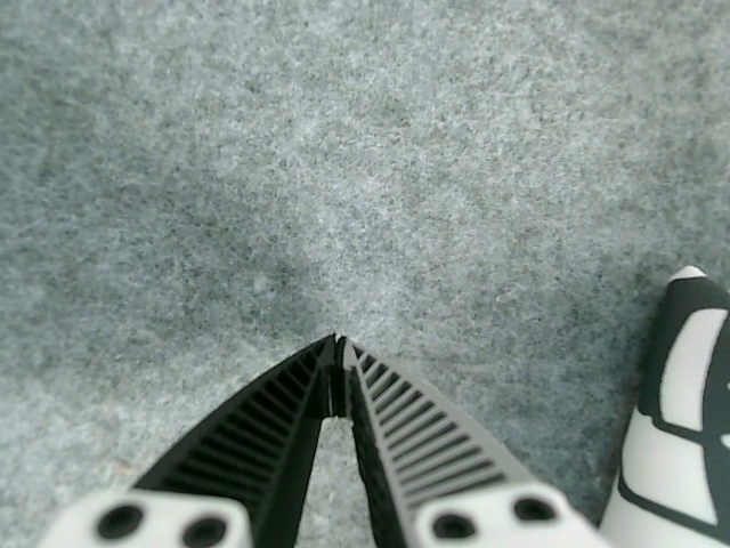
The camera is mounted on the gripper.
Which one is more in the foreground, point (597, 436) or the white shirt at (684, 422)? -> white shirt at (684, 422)
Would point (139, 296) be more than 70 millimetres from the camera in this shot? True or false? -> true
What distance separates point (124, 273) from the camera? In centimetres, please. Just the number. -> 12.5
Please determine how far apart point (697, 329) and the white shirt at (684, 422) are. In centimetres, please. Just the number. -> 2.1
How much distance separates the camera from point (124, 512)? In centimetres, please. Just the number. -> 6.6
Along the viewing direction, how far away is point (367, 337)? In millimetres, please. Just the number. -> 130
